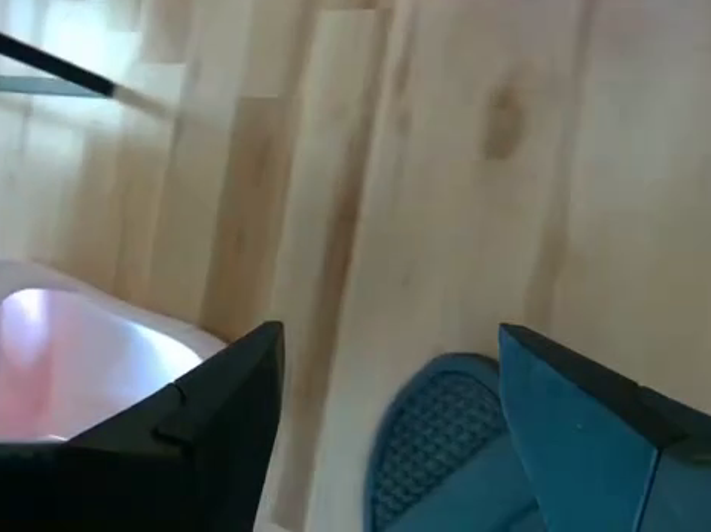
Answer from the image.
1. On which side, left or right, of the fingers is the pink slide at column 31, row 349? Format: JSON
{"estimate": "left"}
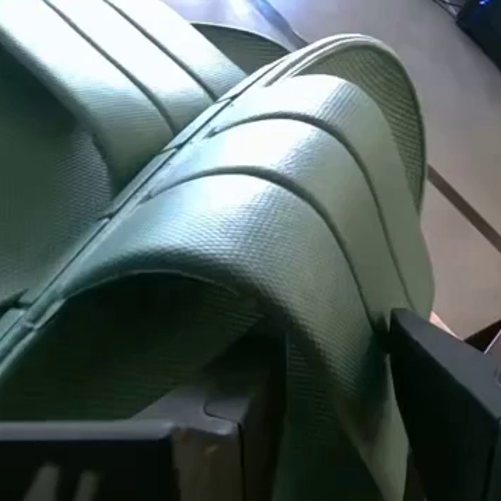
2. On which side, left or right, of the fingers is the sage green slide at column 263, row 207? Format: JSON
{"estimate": "left"}
